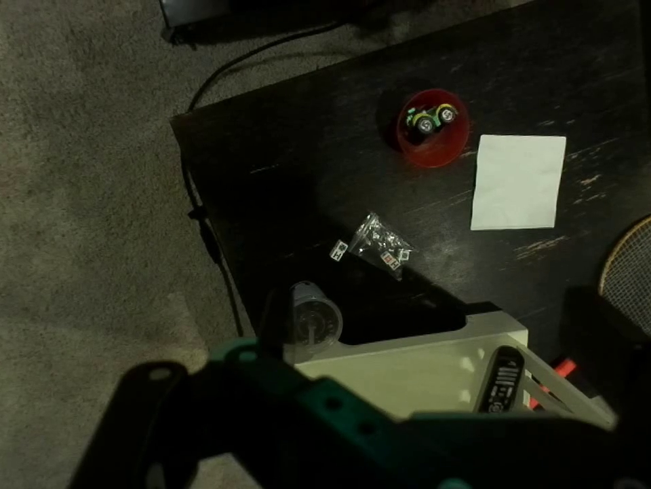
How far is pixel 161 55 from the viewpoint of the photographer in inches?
44.90

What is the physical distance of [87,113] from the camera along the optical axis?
1.148 meters

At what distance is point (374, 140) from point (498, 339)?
16.10 inches

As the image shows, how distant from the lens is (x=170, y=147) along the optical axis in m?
1.193

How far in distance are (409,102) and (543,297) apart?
0.466 meters

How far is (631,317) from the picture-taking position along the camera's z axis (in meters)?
0.971

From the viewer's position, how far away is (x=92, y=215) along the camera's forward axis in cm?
120.6

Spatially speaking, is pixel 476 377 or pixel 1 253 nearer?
pixel 476 377

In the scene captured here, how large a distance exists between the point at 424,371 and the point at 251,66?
31.26 inches

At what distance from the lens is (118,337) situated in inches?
50.86

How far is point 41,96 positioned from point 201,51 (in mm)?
367

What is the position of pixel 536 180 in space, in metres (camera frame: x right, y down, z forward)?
(0.375, -0.112, 0.876)

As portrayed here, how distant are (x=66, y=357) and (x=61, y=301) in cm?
15.3

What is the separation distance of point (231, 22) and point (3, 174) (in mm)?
627

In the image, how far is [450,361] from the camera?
2.832 ft

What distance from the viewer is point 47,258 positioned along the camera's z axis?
1215 mm

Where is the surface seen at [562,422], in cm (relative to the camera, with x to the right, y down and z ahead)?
(4.6, 3.4, 9.5)

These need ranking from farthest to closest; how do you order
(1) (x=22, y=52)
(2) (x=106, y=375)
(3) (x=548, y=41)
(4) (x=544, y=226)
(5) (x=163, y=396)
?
(2) (x=106, y=375) > (1) (x=22, y=52) > (4) (x=544, y=226) > (3) (x=548, y=41) > (5) (x=163, y=396)

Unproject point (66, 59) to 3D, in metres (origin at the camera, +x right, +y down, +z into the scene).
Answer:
(-0.572, -0.408, 1.113)

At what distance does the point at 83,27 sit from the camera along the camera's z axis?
1.103 metres

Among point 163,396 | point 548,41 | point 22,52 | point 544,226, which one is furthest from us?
point 22,52

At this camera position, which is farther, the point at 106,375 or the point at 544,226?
the point at 106,375

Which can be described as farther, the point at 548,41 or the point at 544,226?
the point at 544,226
